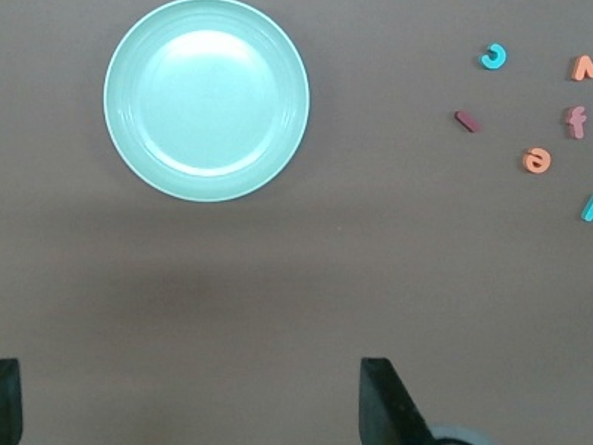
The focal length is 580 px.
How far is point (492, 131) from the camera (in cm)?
59.0
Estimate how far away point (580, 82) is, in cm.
58.6
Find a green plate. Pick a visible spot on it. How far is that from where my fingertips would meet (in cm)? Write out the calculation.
Where the fingertips would meet: at (192, 370), depth ≈ 16.4 cm
Green plate: at (205, 79), depth ≈ 56.9 cm
Ahead = object depth - fingertip depth = 56.9 - 16.4 = 40.5 cm
Right of the fingertips ≈ -1.3 cm
Down from the fingertips ≈ -13.5 cm
Straight-line distance = sqrt(ahead^2 + right^2 + down^2) = sqrt(40.5^2 + (-1.3)^2 + (-13.5)^2) = 42.7 cm
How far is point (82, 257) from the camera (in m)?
0.59
